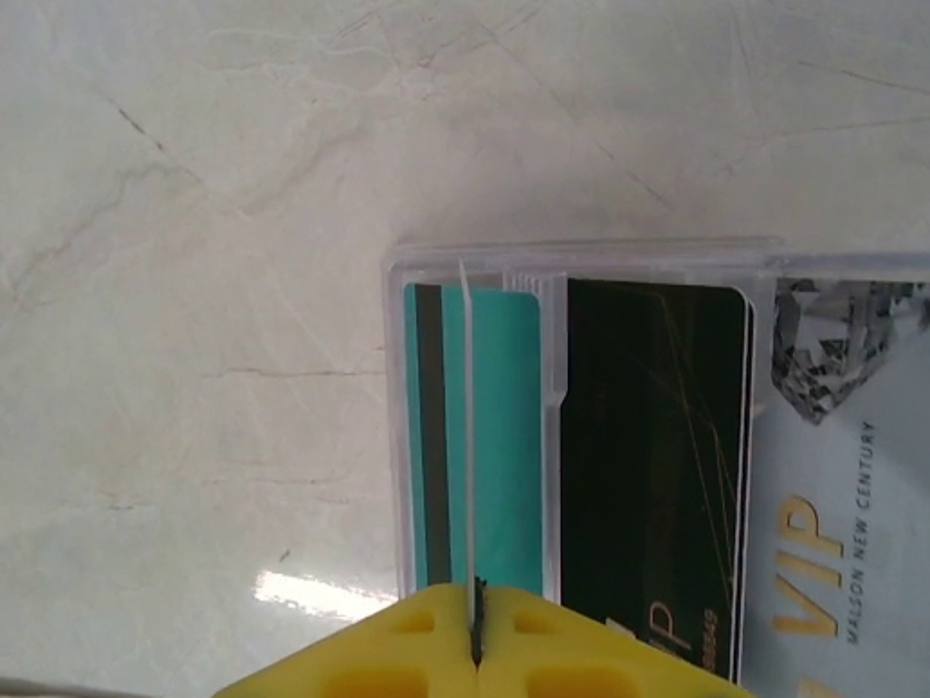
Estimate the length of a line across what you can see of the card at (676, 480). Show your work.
Actual span ≈ 3.3 cm
Edge pixels: (560, 475), (742, 483)
Span in pixels = √((742 − 560)² + (483 − 475)²) = 182 px
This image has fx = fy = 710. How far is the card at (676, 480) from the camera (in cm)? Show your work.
Depth = focal length × actual span ÷ span in pixels = 710 × 3.3 ÷ 182 = 12.9 cm
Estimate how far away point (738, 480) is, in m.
0.116
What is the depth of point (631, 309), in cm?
12.2
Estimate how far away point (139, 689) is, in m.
0.230
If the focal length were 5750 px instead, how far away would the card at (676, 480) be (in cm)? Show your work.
Depth = focal length × actual span ÷ span in pixels = 5750 × 3.3 ÷ 182 = 104.3 cm
